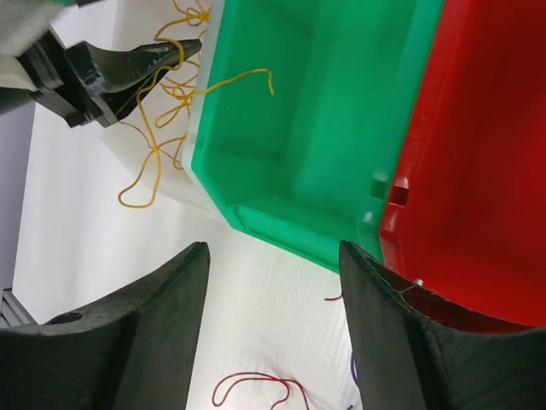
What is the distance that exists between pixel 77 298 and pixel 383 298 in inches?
19.05

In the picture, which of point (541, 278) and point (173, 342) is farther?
point (541, 278)

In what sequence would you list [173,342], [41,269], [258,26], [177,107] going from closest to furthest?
1. [173,342]
2. [258,26]
3. [177,107]
4. [41,269]

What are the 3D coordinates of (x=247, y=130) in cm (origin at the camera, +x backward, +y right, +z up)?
(-23.4, -1.6, 4.7)

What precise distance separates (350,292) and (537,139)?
13.2 cm

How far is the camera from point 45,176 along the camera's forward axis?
53.8cm

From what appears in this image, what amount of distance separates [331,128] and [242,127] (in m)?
0.061

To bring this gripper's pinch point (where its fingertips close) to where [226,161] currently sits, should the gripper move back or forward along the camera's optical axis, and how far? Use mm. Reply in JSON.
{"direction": "forward", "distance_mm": 79}

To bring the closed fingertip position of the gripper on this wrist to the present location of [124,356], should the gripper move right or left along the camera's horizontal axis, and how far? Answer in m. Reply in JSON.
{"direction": "left", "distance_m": 0.027}

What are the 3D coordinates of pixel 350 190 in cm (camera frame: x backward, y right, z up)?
(-24.0, 5.0, 0.9)

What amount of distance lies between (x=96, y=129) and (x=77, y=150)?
0.055 meters

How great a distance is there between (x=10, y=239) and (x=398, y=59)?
0.681 metres

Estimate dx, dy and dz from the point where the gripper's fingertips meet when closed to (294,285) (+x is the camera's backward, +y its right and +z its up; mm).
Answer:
(-119, 16, -41)

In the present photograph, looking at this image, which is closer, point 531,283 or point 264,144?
point 531,283

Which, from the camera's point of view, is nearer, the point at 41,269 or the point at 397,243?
the point at 397,243

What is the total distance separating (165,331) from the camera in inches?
3.61

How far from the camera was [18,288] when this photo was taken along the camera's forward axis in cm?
59.7

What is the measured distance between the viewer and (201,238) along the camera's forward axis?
330 mm

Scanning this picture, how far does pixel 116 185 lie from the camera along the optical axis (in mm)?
419

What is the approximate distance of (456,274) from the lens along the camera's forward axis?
17.7cm

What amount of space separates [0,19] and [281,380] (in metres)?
0.263

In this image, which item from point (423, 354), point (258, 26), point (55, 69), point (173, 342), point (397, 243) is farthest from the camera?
point (258, 26)

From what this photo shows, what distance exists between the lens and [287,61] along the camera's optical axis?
0.244 metres

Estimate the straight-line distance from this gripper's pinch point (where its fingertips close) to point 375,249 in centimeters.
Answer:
4.7

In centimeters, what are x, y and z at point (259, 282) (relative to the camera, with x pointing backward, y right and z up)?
(-28.8, -1.0, -6.0)

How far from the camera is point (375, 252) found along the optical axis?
0.161 metres

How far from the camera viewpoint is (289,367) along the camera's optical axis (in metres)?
0.270
